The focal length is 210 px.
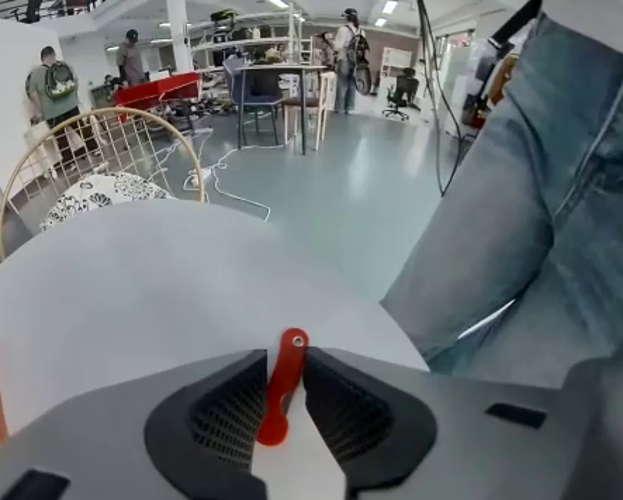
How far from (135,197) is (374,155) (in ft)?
6.62

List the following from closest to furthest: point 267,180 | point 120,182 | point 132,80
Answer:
point 120,182
point 267,180
point 132,80

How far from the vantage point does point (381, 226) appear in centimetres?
128.0

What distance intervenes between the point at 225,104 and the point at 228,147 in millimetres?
1669

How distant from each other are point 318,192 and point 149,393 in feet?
4.80

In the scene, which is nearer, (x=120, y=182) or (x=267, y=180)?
(x=120, y=182)

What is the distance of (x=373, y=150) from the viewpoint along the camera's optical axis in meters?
2.06

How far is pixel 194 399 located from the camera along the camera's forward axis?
0.06 metres

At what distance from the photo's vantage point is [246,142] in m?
1.93

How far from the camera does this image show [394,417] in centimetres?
5.5

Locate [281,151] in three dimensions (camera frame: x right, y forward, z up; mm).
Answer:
(-256, 1833, 904)

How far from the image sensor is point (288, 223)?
3.962 feet

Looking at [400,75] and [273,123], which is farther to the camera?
[400,75]

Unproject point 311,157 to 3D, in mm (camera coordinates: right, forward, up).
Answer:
(11, 1806, 823)

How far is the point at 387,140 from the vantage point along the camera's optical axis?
2.33m

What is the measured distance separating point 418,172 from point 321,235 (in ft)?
4.35

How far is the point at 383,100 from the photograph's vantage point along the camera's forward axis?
343.1cm
